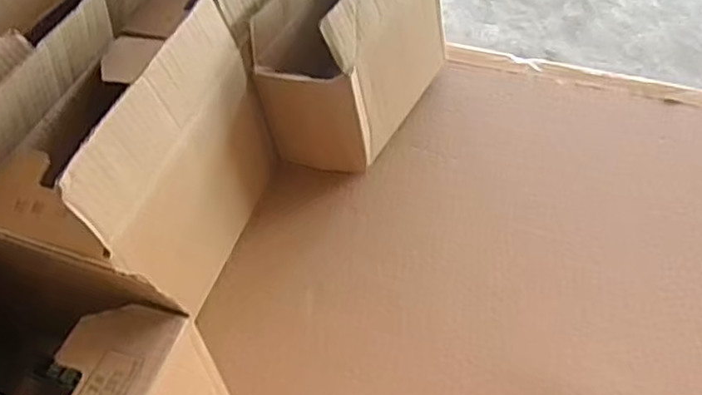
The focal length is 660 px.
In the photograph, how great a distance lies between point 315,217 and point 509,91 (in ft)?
0.881

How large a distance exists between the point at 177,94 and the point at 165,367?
0.713ft

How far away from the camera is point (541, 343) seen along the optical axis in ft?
1.816

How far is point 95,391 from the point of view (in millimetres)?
387

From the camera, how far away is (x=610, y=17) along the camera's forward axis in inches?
81.24

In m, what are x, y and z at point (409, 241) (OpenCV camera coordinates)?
(0.058, 0.043, 0.644)

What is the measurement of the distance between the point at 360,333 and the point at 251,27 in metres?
0.292

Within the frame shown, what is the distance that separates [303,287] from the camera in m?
0.621

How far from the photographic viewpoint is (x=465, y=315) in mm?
584

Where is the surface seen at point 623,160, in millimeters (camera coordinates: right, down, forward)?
(285, -38, 675)

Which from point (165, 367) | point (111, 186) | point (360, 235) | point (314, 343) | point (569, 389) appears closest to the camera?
point (165, 367)

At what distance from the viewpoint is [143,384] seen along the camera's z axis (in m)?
0.390

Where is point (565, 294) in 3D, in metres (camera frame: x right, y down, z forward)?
(0.189, 0.086, 0.576)

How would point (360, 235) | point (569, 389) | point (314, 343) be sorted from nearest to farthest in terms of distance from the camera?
point (569, 389)
point (314, 343)
point (360, 235)

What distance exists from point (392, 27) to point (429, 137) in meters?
0.129

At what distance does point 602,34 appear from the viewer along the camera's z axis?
200.9 centimetres

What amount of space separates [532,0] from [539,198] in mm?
1689

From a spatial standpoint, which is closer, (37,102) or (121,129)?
(121,129)

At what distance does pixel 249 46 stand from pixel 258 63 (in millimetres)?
37

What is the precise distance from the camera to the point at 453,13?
6.904 ft

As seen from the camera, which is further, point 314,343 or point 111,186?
point 314,343

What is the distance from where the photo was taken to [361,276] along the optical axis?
0.627m
